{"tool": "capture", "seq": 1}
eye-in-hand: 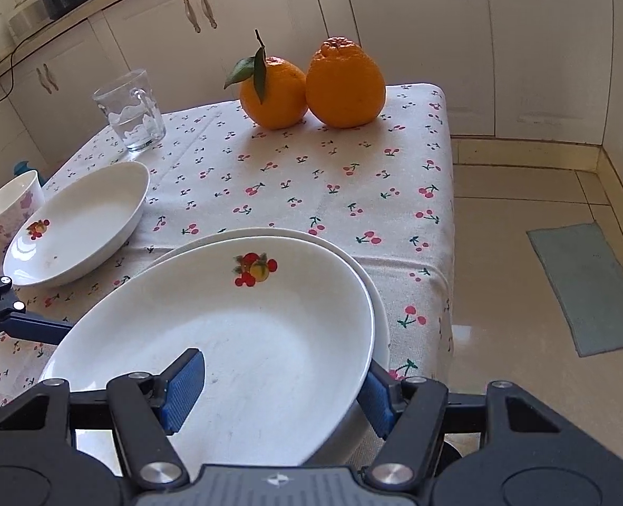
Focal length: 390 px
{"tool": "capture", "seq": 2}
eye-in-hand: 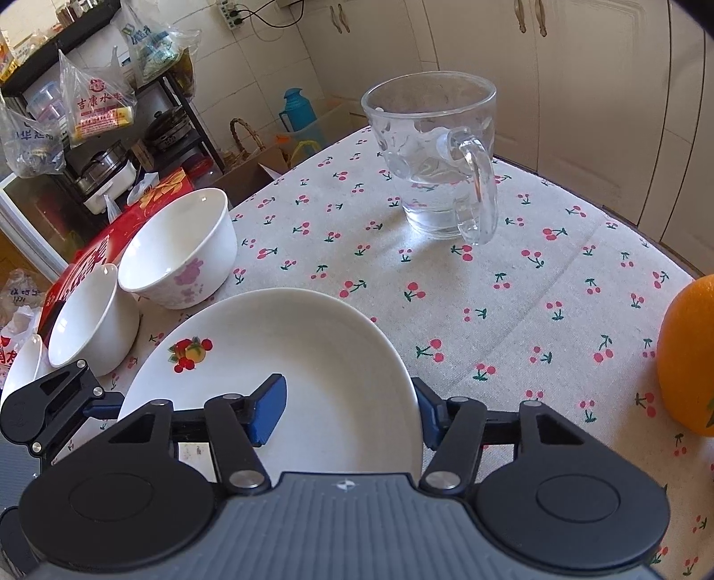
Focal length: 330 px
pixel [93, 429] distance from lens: 211 mm.
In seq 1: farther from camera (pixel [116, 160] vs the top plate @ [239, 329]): Pixel [116, 160].
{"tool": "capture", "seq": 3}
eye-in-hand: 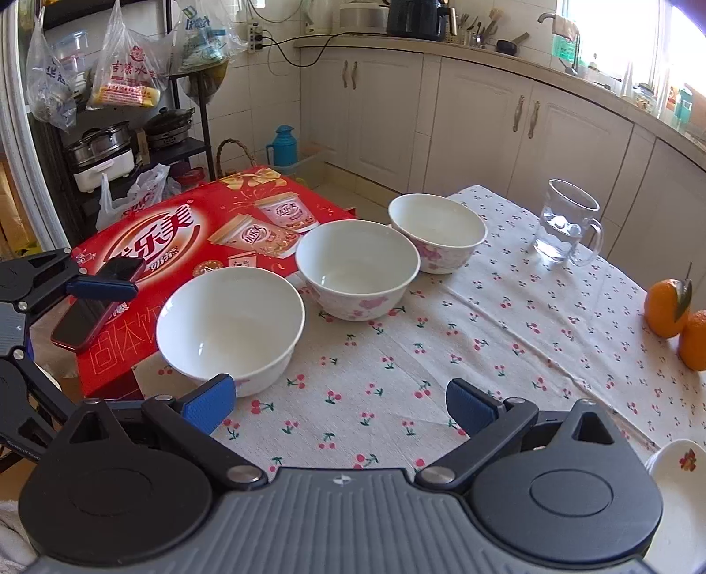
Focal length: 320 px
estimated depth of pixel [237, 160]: 1553 mm.
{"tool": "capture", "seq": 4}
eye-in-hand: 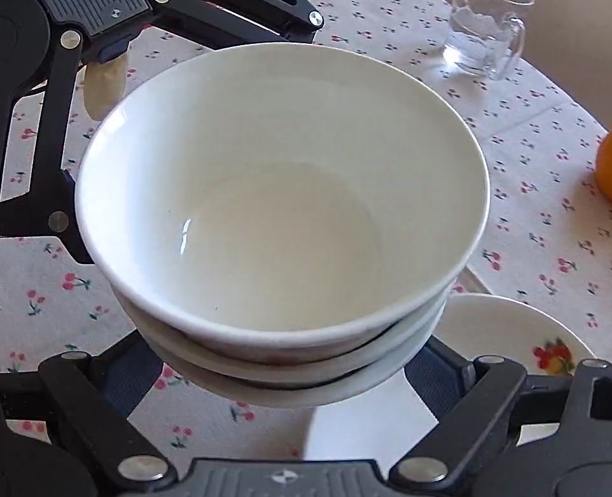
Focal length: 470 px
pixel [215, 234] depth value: 142 mm.
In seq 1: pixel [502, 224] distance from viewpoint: 974 mm.
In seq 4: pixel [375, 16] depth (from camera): 487 mm.
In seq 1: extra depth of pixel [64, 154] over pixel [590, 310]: 911 mm.
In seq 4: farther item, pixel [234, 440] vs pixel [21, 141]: Pixel [21, 141].
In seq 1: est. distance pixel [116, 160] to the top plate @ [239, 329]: 411 mm.
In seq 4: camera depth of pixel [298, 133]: 151 mm.
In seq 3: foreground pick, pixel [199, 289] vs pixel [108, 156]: Pixel [199, 289].
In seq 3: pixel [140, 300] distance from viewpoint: 345 mm.
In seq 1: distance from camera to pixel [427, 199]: 284 mm.
